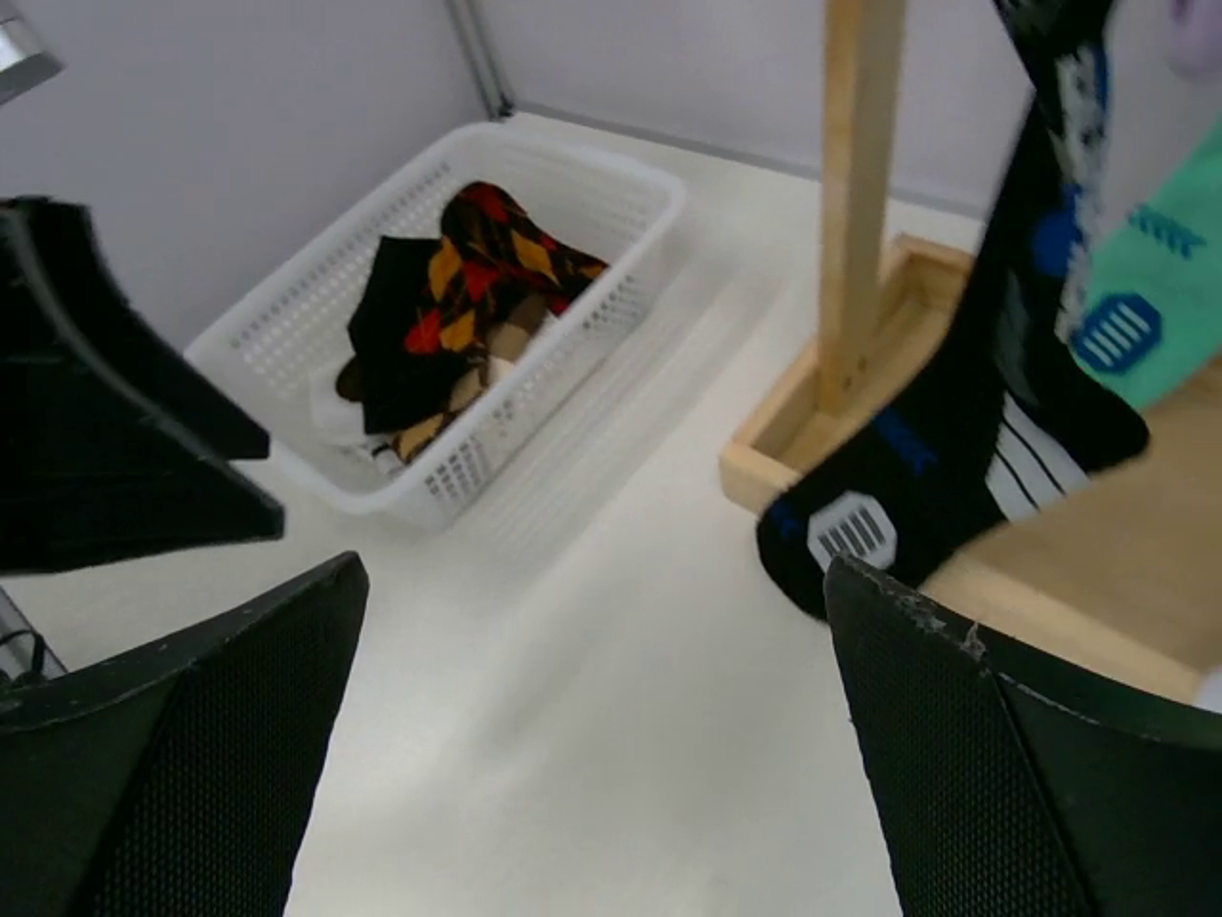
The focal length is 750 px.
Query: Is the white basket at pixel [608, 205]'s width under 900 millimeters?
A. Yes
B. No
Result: A
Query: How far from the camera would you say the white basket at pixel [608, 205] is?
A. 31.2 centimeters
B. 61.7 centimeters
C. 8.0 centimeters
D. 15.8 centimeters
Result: B
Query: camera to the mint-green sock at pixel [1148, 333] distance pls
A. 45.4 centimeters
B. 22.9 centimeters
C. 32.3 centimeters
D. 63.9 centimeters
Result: A
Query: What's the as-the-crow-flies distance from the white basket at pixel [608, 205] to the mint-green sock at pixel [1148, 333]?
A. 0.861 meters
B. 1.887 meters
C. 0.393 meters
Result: C
